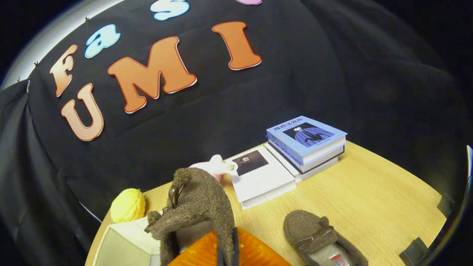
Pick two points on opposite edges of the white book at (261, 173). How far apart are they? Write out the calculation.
Actual size ≈ 16.5 cm
Endpoints: (232, 185), (282, 165)
Size in pixels = sqrt((282 - 232)^2 + (185 - 165)^2) = 54 px
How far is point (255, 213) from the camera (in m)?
0.406
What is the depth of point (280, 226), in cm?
34.2
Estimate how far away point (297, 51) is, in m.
0.617
